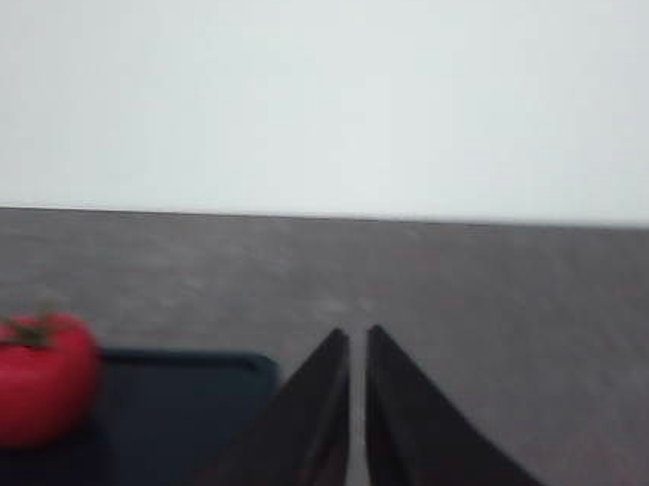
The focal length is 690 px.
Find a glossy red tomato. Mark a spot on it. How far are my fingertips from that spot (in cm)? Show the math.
Where the fingertips would meet: pixel (359, 350), depth ≈ 12.3 cm
Glossy red tomato: pixel (23, 380), depth ≈ 38.2 cm
Ahead = object depth - fingertip depth = 38.2 - 12.3 = 25.9 cm
Right of the fingertips ≈ -18.2 cm
Down from the fingertips ≈ 7.8 cm
Distance = √(ahead² + right² + down²) = √(25.9² + (-18.2)² + 7.8²) = 32.6 cm
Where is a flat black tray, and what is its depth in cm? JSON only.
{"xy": [182, 434], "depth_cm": 42.1}
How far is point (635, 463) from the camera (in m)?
0.401
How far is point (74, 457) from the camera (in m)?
0.403
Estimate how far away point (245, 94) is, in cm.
72.0
